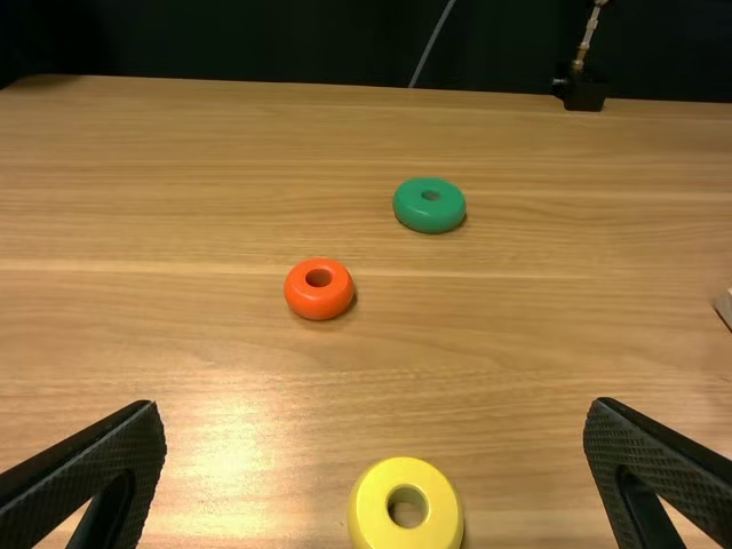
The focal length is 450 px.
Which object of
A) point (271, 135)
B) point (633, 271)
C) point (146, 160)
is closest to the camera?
point (633, 271)

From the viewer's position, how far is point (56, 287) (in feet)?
0.942

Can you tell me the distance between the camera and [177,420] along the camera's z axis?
0.224 meters

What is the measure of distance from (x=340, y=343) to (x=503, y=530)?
126mm

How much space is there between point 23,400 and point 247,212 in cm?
19.2

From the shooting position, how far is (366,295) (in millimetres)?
296

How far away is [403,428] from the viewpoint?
227mm

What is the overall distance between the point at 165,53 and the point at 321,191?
13.60 inches

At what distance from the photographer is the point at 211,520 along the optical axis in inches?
7.49

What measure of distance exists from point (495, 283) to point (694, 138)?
0.381 metres

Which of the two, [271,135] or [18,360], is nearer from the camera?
[18,360]

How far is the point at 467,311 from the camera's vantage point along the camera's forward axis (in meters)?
0.290

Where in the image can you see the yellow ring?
(406, 503)

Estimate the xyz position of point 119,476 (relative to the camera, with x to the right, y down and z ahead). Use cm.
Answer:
(-3.8, 3.1, 6.7)

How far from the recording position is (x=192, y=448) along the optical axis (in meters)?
0.213

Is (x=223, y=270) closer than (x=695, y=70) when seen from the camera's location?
Yes

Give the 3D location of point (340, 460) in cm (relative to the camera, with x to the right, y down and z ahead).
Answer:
(-1.4, 9.0, 21.3)

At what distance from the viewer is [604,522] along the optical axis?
19.8 centimetres
